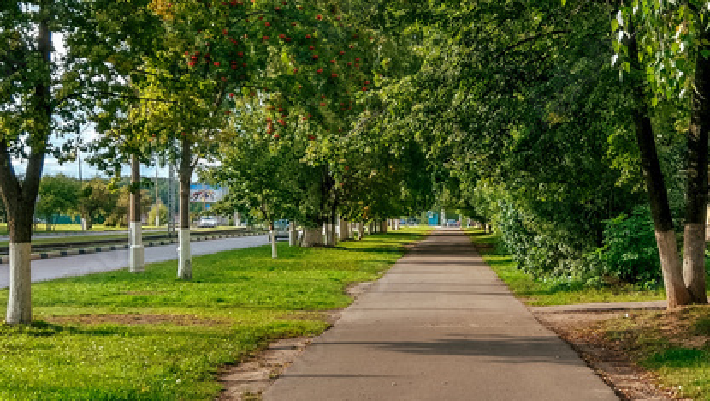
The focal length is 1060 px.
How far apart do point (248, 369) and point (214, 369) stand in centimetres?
41

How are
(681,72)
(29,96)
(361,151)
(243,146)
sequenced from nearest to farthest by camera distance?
1. (681,72)
2. (29,96)
3. (361,151)
4. (243,146)

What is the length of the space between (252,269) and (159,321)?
1558 cm

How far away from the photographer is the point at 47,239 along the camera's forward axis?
242 ft

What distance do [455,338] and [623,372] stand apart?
3524 millimetres

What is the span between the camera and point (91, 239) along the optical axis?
70753 millimetres

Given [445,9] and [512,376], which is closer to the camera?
[512,376]

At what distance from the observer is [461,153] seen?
1700 cm

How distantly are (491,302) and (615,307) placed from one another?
10.7 ft

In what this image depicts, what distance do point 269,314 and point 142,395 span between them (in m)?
8.86

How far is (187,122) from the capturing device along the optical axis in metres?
16.4

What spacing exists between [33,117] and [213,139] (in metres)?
19.4

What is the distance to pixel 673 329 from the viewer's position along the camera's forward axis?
1488cm

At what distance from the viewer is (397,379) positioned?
11163 millimetres

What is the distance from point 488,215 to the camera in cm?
4083

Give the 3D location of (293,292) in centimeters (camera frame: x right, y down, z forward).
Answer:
(-132, 204, 2403)

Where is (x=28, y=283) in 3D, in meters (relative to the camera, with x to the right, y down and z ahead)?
(-4.58, 1.19, 15.94)

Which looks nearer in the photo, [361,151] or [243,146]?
[361,151]

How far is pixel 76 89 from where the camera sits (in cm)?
1445

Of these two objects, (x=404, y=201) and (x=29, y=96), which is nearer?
(x=29, y=96)

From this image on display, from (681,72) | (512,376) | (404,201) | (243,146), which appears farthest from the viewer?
(404,201)

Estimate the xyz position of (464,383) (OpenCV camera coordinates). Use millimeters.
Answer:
(1129, 1873, 10834)

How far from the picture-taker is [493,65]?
16.1m
